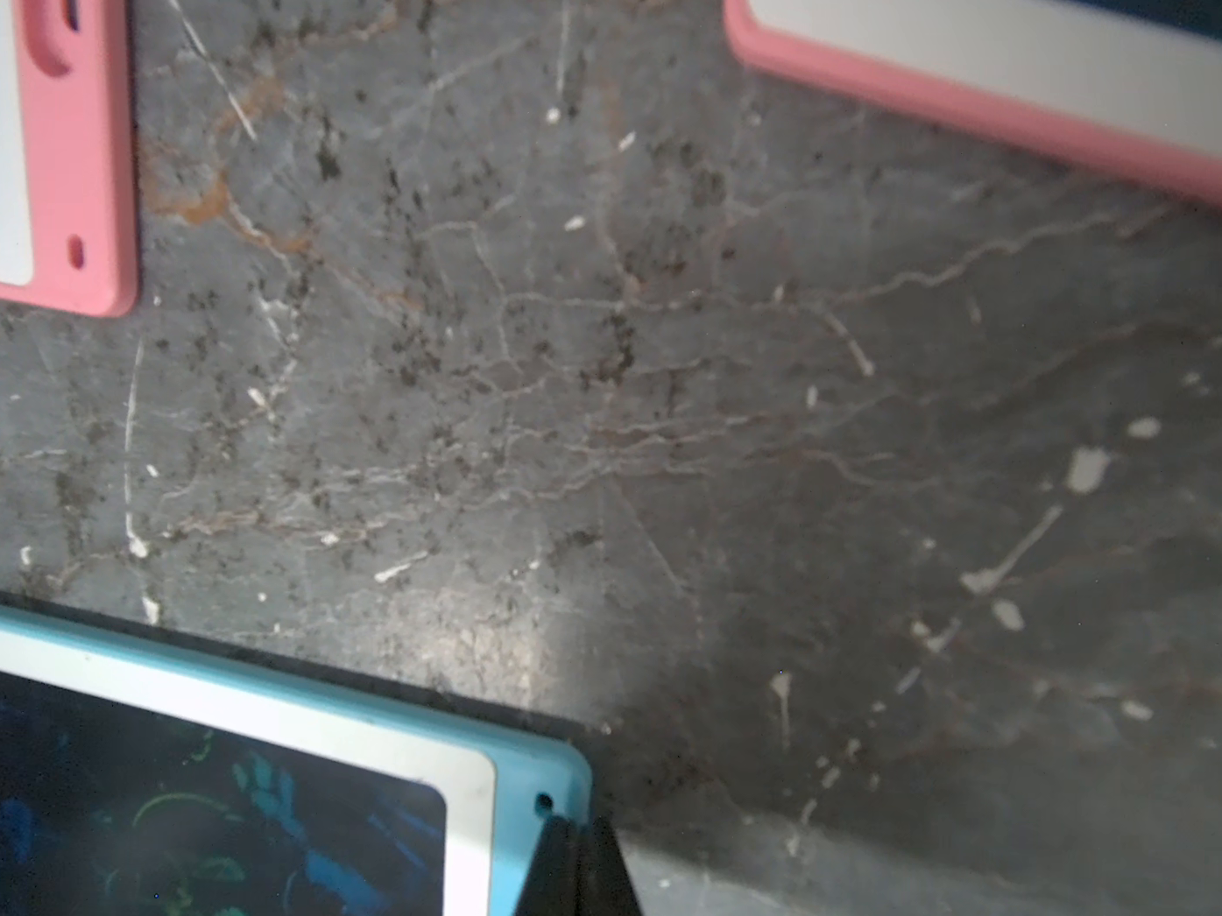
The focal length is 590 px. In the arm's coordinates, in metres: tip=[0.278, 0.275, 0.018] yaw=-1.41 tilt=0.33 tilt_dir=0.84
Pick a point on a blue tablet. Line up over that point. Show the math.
Blue tablet: pixel (473, 854)
Where the gripper would land: (605, 811)
Offset right in the picture ≈ -0.024 m
Offset up in the picture ≈ -0.009 m
Picture right, in the arm's axes = (cos(yaw), sin(yaw)) = (cos(-1.41), sin(-1.41)) = (0.160, -0.987)
Picture up, in the arm's axes = (-sin(yaw), cos(yaw)) = (0.987, 0.160)
Move = offset right · picture right + offset up · picture up = -0.024 · (0.160, -0.987) + (-0.009) · (0.987, 0.160) = (-0.013, 0.022) m
Goal = tip + move = (0.278, 0.275) + (-0.013, 0.022) = (0.265, 0.297) m
Length of the move = √((-0.013)² + 0.022²) = 0.026 m
Lined up to begin with (within 0.02 m)? 0.026 ≥ 0.02, so no
